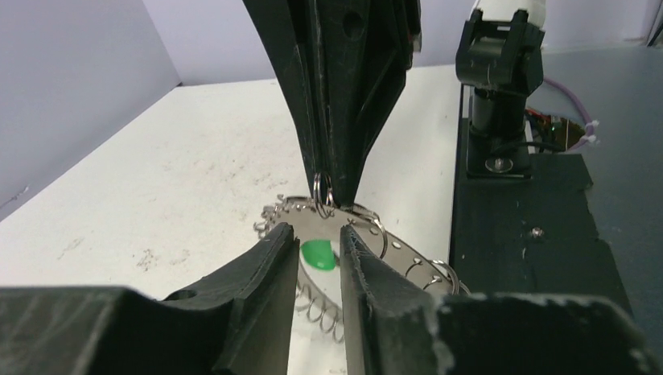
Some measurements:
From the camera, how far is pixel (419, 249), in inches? Approx. 13.9 inches
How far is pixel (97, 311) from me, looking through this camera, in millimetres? Approx. 32 millimetres
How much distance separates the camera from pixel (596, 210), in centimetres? Approx. 34.6 centimetres
